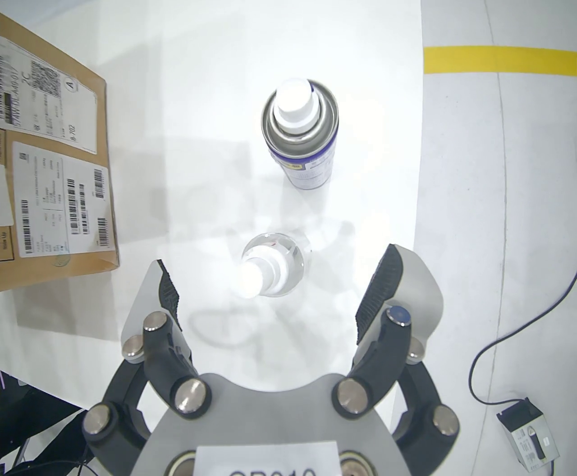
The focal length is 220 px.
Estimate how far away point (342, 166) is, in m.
0.20
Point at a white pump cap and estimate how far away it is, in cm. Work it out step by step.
Pixel: (297, 108)
Opposite edges: (273, 106), (319, 106)
Apparent size = 319 - 273 = 46 px
Actual size ≈ 2.3 cm
Depth = focal length * actual size / apparent size = 220 * 2.3 / 46 = 11.0 cm
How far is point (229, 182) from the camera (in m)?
0.23
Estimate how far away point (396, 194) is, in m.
0.20
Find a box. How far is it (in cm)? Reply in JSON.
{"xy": [57, 215], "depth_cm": 20.1}
